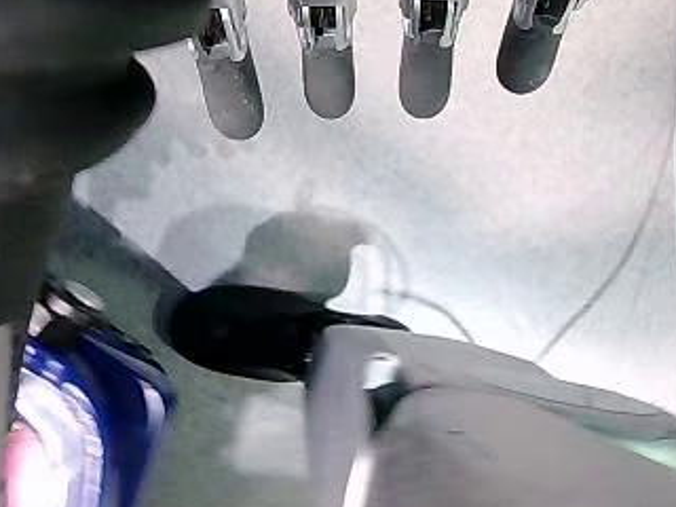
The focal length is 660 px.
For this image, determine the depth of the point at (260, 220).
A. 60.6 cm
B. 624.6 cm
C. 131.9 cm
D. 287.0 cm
A.
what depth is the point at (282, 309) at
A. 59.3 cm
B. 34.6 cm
A.
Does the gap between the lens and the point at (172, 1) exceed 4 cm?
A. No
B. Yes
B.
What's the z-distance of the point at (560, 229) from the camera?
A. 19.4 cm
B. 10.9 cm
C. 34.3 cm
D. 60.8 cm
D.
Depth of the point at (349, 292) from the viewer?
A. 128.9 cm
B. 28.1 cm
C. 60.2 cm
C.
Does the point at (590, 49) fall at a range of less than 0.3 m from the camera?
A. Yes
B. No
B.
